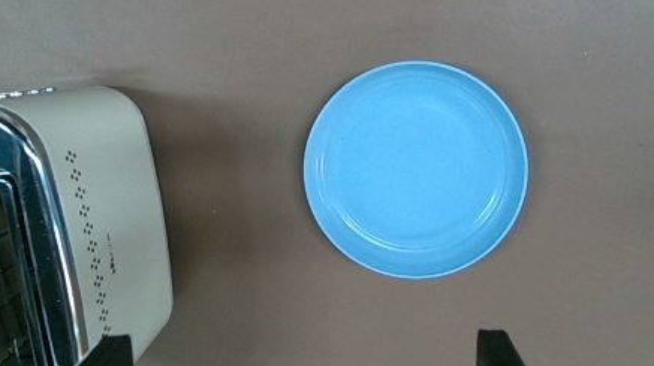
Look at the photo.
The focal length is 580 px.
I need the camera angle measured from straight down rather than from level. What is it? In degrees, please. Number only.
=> 15
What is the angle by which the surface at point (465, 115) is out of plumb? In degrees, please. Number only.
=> 83
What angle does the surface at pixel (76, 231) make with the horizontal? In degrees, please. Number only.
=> 87
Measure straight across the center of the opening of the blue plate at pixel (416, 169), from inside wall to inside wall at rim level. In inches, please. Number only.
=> 7.3
